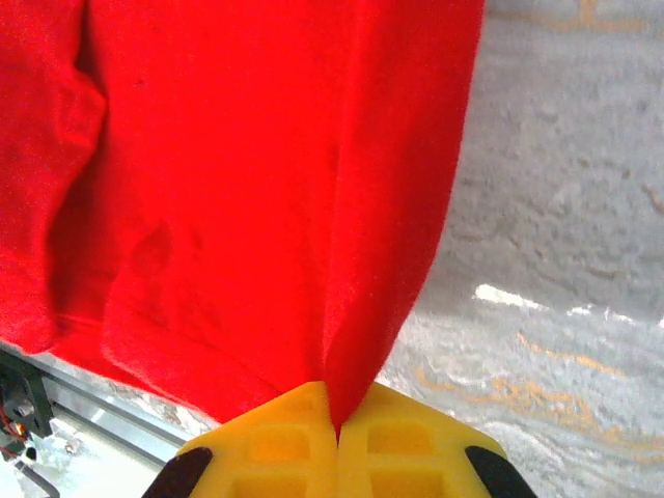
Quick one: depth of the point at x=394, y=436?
2.8 inches

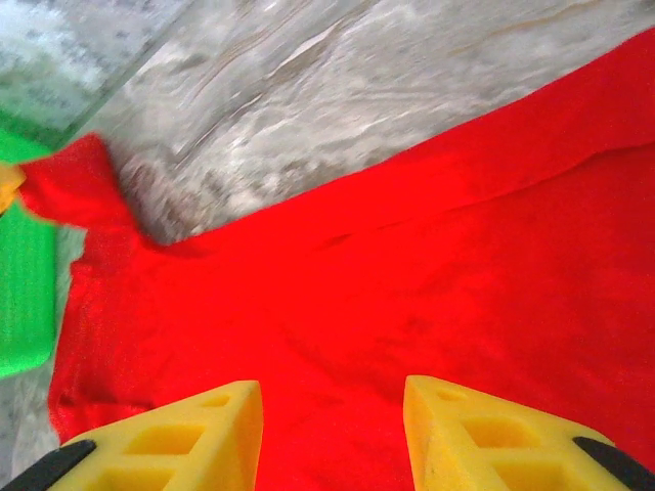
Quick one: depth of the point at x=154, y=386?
13.8 inches

